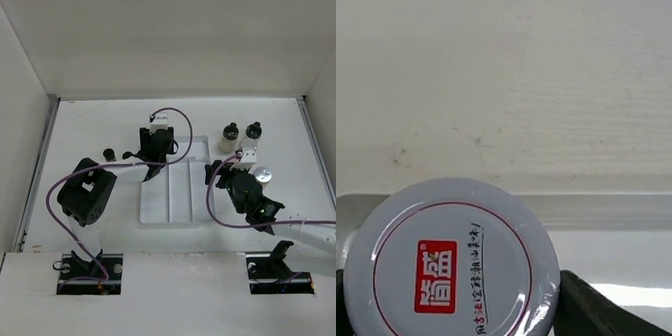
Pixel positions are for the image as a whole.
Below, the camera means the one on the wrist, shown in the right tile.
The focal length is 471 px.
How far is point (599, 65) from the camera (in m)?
0.26
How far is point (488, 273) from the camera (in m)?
0.13
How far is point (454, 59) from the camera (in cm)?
26.4
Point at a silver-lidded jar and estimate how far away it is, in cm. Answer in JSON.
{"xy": [451, 281], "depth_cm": 12.9}
